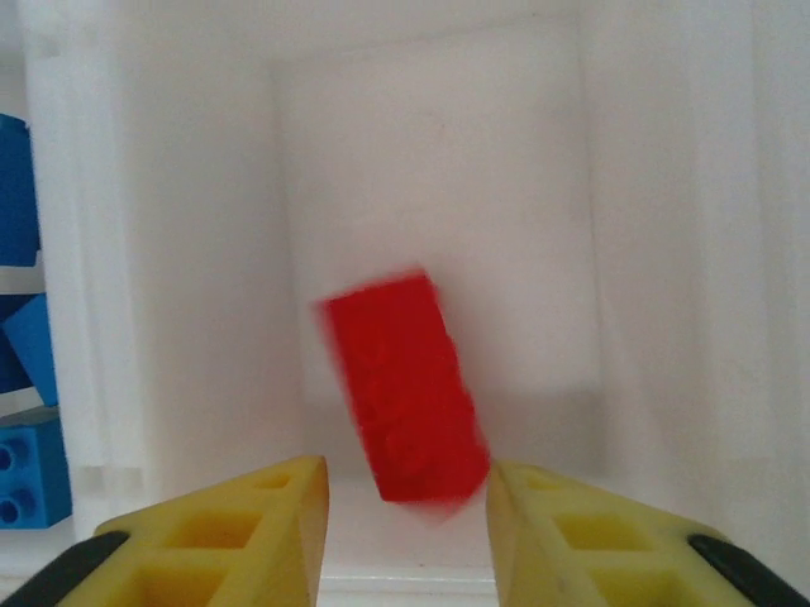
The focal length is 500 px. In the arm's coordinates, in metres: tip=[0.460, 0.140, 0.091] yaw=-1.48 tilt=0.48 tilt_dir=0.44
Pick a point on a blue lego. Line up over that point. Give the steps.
Blue lego: at (34, 483)
Spot straight below the gripper: (425, 447)
Gap right in the picture ~ -0.120 m
Gap up in the picture ~ -0.022 m
Picture right, in the arm's axes = (cos(yaw), sin(yaw)) = (cos(-1.48), sin(-1.48)) = (0.091, -0.996)
Picture up, in the arm's axes = (-sin(yaw), cos(yaw)) = (0.996, 0.091)
Move = gap right * picture right + gap up * picture up = -0.120 * (0.091, -0.996) + (-0.022) * (0.996, 0.091) = (-0.033, 0.118) m
Goal = tip + move = (0.460, 0.140) + (-0.033, 0.118) = (0.427, 0.258) m
Distance to move = sqrt((-0.033)**2 + 0.118**2) = 0.123 m
Lined up before the move (within 0.02 m)? 0.123 >= 0.02, so no
